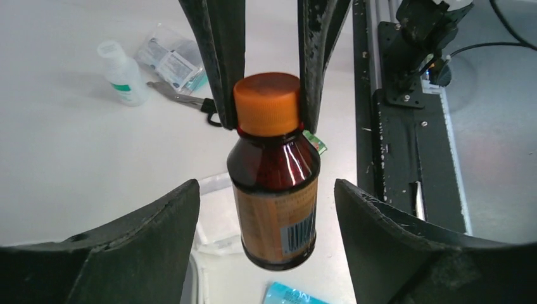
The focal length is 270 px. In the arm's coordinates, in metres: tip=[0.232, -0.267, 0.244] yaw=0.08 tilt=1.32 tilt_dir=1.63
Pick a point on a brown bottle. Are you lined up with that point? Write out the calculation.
Brown bottle: at (273, 159)
Spot straight below the gripper: (266, 185)
Error right in the picture ≈ 0.001 m
Error up in the picture ≈ -0.002 m
Picture right, in the arm's axes = (cos(yaw), sin(yaw)) = (cos(0.08), sin(0.08)) = (0.997, 0.080)
Picture up, in the arm's axes = (-sin(yaw), cos(yaw)) = (-0.080, 0.997)
Move = error right × picture right + error up × picture up = 0.001 × (0.997, 0.080) + (-0.002) × (-0.080, 0.997) = (0.001, -0.002) m
Goal = tip + move = (0.232, -0.267) + (0.001, -0.002) = (0.233, -0.269) m
Distance to move = √(0.001² + (-0.002)²) = 0.002 m
Lined up (within 0.02 m)? 0.002 < 0.02, so yes
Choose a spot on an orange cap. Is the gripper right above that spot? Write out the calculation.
Orange cap: at (265, 92)
Spot straight below the gripper: (266, 185)
Error right in the picture ≈ -0.004 m
Error up in the picture ≈ 0.018 m
Picture right, in the arm's axes = (cos(yaw), sin(yaw)) = (cos(0.08), sin(0.08)) = (0.997, 0.080)
Picture up, in the arm's axes = (-sin(yaw), cos(yaw)) = (-0.080, 0.997)
Move = error right × picture right + error up × picture up = -0.004 × (0.997, 0.080) + 0.018 × (-0.080, 0.997) = (-0.005, 0.018) m
Goal = tip + move = (0.232, -0.267) + (-0.005, 0.018) = (0.227, -0.249) m
Distance to move = √((-0.005)² + 0.018²) = 0.019 m
Lined up (within 0.02 m)? 0.019 < 0.02, so yes
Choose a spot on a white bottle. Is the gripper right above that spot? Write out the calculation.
White bottle: at (121, 74)
Spot straight below the gripper: (266, 185)
Error right in the picture ≈ -0.185 m
Error up in the picture ≈ 0.203 m
Picture right, in the arm's axes = (cos(yaw), sin(yaw)) = (cos(0.08), sin(0.08)) = (0.997, 0.080)
Picture up, in the arm's axes = (-sin(yaw), cos(yaw)) = (-0.080, 0.997)
Move = error right × picture right + error up × picture up = -0.185 × (0.997, 0.080) + 0.203 × (-0.080, 0.997) = (-0.201, 0.188) m
Goal = tip + move = (0.232, -0.267) + (-0.201, 0.188) = (0.031, -0.079) m
Distance to move = √((-0.201)² + 0.188²) = 0.275 m
Lined up (within 0.02 m)? 0.275 ≥ 0.02, so no
